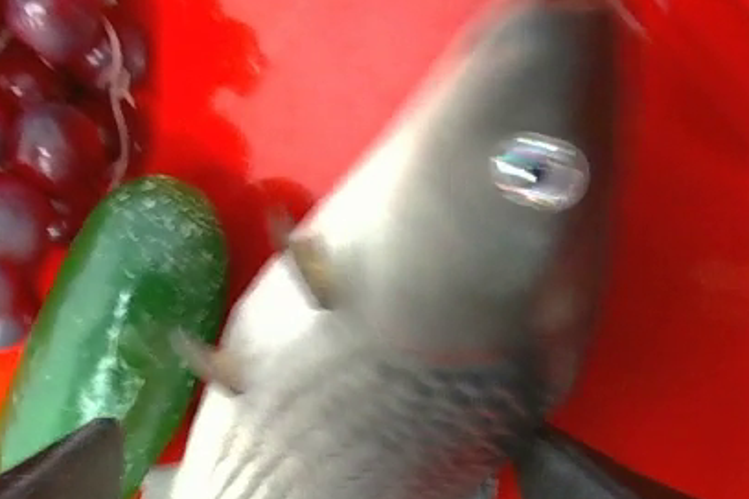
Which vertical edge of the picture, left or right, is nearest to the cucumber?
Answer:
left
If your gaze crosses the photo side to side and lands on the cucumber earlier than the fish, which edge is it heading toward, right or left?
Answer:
right
